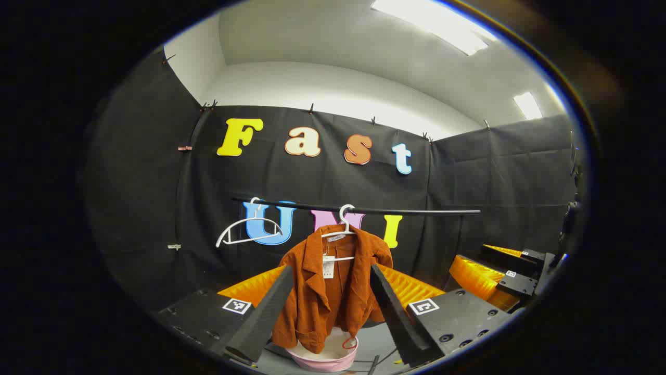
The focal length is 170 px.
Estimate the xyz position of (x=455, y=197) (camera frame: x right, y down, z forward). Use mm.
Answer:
(806, 56, 884)

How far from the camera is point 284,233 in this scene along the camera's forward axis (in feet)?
3.047

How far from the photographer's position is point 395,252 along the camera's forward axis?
1.081 meters

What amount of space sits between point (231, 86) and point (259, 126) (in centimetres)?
120.9

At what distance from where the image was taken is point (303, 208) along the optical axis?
54.8 cm

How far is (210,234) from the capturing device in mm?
826

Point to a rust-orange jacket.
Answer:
[333,291]

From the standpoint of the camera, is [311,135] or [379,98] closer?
[311,135]

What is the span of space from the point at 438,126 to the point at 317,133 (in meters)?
1.578

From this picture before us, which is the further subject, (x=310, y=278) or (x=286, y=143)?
(x=286, y=143)

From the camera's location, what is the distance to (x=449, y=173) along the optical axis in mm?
971

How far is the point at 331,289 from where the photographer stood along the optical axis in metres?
0.477

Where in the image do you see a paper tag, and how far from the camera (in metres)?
[328, 265], 0.470 metres

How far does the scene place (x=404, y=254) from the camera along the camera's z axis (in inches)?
43.11

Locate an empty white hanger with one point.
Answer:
(250, 229)

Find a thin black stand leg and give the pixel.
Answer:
(374, 364)

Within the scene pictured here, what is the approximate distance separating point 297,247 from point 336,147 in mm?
852

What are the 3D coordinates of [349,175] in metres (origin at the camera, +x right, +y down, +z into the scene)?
(0.109, -0.111, 1.087)

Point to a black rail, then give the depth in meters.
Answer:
(363, 210), 0.480 meters

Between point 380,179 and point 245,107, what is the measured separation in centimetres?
118.9

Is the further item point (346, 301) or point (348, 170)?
point (348, 170)

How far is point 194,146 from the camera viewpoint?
2.844ft
